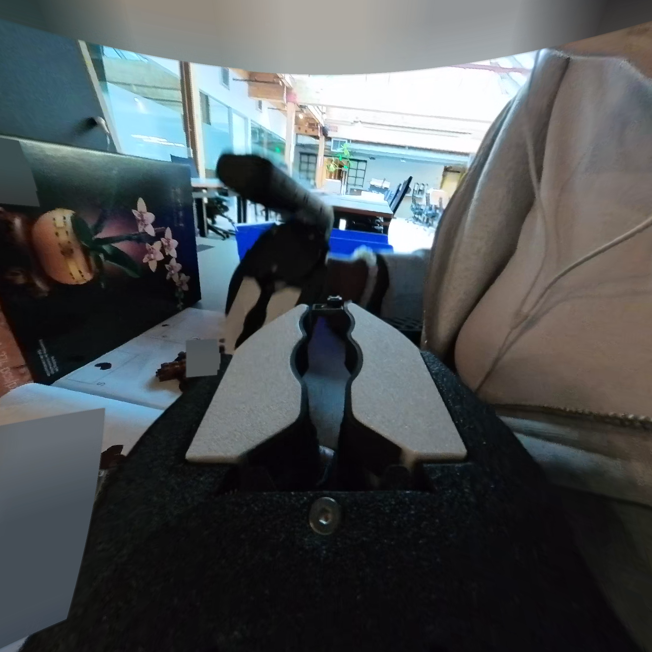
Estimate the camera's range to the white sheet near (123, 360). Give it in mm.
approx. 282 mm
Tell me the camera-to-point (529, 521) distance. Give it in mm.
approx. 52 mm
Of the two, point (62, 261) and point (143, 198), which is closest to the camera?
point (62, 261)
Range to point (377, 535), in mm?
approx. 47 mm
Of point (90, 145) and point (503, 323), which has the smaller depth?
point (503, 323)
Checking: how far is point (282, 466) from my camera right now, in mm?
approx. 72 mm
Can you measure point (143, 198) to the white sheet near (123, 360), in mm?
approx. 175 mm
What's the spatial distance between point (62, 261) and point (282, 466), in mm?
approx. 277 mm
